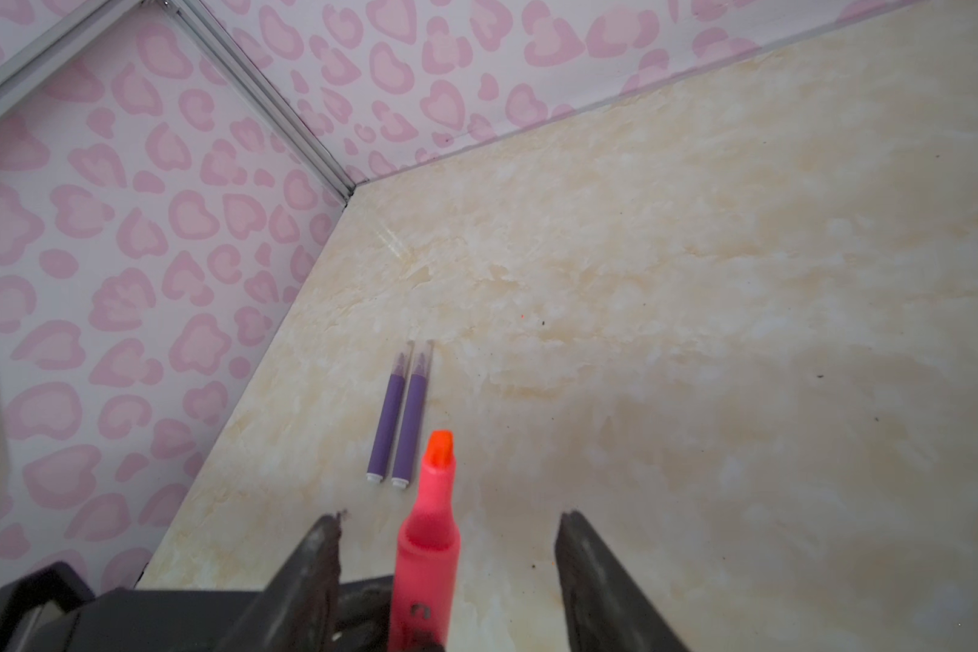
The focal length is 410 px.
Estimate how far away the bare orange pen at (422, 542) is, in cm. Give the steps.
Real span ≈ 1.4 cm
Opposite edges: (397, 540), (460, 546)
Span in the image = √((460 - 397)² + (546 - 540)²) = 63 px
Depth = focal length × real span / span in the image = 410 × 1.4 / 63 = 9.1 cm
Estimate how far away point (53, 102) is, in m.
0.507
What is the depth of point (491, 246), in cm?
46.1
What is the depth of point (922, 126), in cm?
27.9
